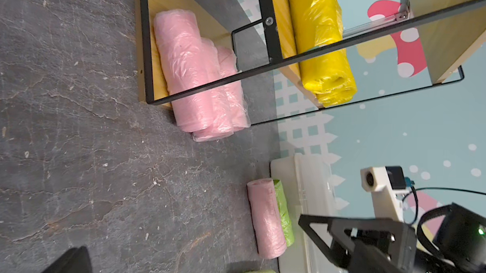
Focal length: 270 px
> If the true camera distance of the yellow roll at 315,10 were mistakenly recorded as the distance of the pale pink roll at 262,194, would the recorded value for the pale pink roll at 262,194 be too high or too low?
too low
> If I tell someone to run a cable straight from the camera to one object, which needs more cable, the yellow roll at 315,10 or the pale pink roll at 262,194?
the pale pink roll
